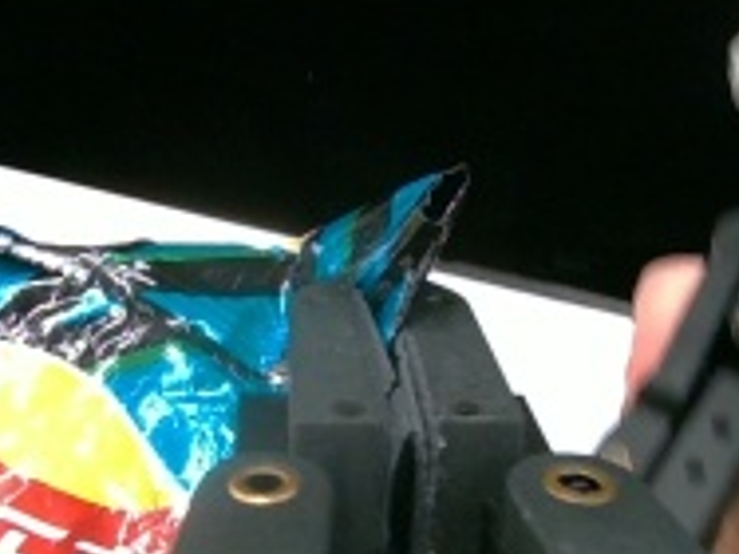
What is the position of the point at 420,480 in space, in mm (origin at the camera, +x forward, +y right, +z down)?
(84, 5, 20)

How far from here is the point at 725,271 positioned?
174mm

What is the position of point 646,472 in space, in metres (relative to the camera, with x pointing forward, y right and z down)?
(0.164, 0.051, 0.036)

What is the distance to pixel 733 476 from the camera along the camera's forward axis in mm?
165

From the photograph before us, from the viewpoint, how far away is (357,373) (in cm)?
9.0

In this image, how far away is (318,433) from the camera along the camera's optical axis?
0.080m

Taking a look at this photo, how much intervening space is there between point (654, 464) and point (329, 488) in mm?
109

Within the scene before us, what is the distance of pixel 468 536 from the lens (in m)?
0.082

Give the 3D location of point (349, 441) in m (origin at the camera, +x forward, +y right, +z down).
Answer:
(0.081, -0.002, 0.015)

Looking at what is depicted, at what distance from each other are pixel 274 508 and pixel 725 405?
12.3cm

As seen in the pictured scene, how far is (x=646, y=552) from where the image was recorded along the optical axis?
0.065 meters

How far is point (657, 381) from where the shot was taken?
165 millimetres

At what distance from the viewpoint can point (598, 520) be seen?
69mm

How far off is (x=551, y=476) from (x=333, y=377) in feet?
0.081

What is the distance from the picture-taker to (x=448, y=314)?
0.356 feet

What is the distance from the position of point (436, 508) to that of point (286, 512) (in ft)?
0.060
